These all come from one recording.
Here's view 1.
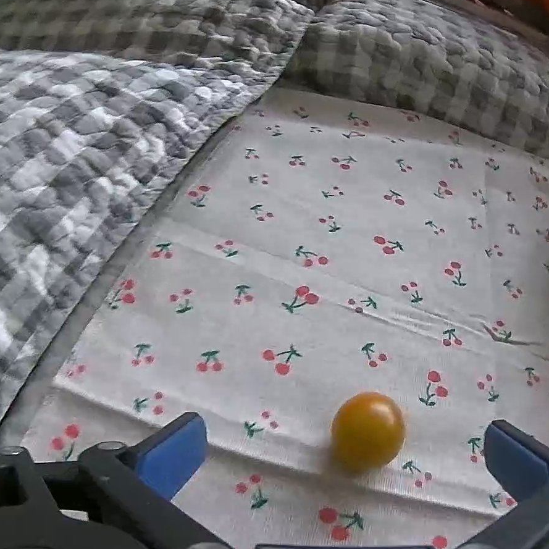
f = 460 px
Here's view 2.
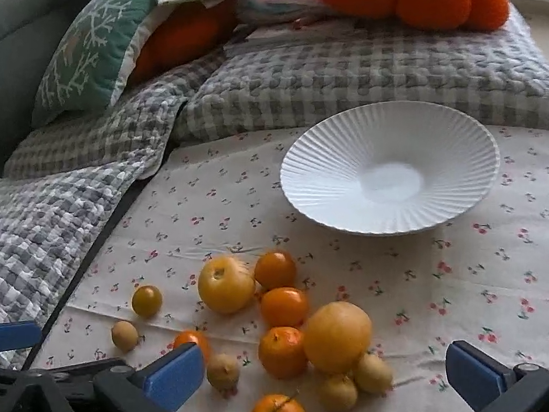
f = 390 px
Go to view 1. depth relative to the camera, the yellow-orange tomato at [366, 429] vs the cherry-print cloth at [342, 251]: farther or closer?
Closer.

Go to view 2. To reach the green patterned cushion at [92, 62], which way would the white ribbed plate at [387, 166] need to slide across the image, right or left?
Left.

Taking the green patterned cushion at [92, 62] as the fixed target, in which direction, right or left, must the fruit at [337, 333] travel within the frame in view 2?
Left.

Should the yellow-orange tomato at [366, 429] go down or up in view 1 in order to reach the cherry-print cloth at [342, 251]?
Up.

